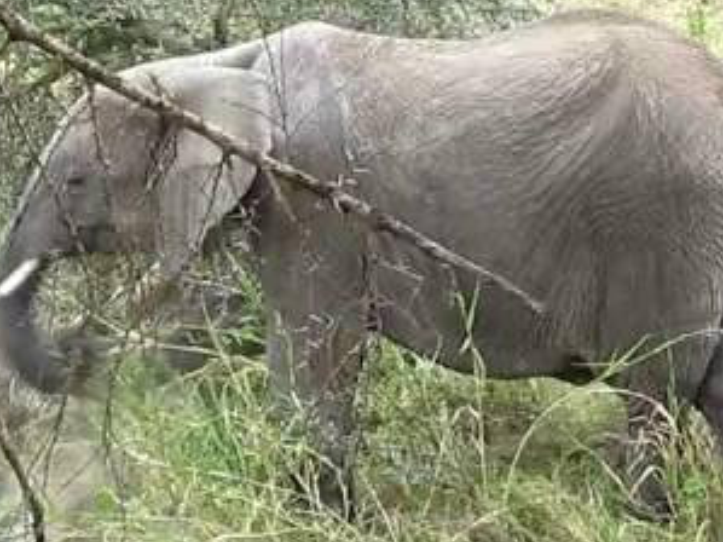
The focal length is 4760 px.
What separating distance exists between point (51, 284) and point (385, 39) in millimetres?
892

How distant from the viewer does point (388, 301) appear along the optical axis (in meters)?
8.84

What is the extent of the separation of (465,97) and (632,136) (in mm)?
414

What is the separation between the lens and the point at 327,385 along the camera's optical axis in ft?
31.9

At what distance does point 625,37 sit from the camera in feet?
32.7

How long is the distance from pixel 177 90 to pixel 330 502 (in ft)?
3.05

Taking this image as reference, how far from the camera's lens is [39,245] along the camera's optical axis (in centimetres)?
971

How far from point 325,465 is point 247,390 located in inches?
25.8

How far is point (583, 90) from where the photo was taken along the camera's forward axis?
9.75 metres

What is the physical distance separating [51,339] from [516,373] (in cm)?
99

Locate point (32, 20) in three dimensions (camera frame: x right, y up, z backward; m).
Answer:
(-0.90, 0.69, -13.09)

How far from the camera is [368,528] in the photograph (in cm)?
968

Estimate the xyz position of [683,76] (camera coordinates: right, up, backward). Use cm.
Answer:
(66, 40, -977)

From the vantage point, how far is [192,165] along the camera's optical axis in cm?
968

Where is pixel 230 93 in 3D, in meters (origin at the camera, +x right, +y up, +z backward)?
(-0.27, 0.37, -9.85)

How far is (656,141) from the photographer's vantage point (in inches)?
379

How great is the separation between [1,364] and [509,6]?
190 inches

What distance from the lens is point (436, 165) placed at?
9.75 meters
